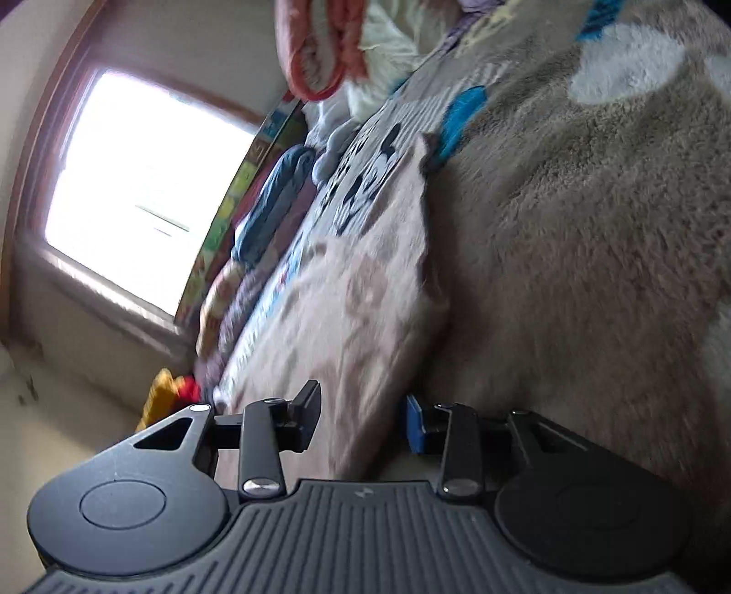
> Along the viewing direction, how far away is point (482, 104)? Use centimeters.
20.2 cm
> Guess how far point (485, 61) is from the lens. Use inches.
9.4 in
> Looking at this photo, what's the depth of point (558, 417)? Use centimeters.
7.7 cm
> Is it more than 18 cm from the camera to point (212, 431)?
no
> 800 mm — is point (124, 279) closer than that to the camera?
no
